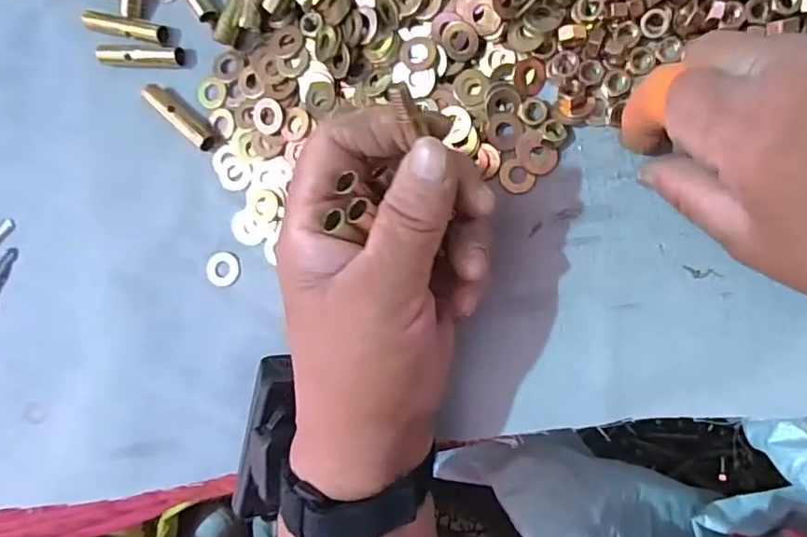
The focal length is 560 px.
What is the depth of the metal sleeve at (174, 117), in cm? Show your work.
Opposite edges: (146, 85), (214, 146)
Real size ≈ 4.6 cm
Size in the image = √((214 − 146)² + (146 − 85)²) = 91 px
Distance from the camera = focal length × real size / size in the image = 560 × 4.6 / 91 = 28.3 cm
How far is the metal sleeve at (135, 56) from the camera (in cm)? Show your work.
Opposite edges: (94, 55), (186, 58)
Real size ≈ 4.6 cm
Size in the image = √((186 − 94)² + (58 − 55)²) = 92 px
Distance from the camera = focal length × real size / size in the image = 560 × 4.6 / 92 = 28.0 cm
